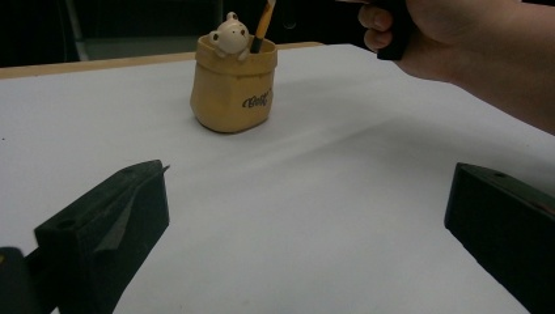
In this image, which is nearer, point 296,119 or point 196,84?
point 196,84

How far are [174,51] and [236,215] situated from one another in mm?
1709

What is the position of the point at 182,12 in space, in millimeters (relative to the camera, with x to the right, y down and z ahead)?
(-536, -816, 1589)

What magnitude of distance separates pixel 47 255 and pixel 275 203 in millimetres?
165

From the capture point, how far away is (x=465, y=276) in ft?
0.597

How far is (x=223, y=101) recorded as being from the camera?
260mm

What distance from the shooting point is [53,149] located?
0.747 ft

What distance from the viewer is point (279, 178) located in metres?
0.237

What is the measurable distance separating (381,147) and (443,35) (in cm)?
11.7

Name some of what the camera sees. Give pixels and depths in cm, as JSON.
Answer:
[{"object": "tan cup", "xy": [233, 92], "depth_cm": 25.6}]

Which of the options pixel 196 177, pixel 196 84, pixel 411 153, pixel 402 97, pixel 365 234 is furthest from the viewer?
pixel 402 97

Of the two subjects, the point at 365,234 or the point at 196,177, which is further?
the point at 196,177

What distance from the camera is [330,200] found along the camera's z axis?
0.732 feet

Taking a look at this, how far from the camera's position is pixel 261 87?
0.271m

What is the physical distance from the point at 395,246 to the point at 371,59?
0.486m

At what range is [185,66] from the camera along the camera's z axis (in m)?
0.420

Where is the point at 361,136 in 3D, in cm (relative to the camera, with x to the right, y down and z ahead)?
(9.3, -2.3, 31.4)

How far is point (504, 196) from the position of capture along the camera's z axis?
6.9cm
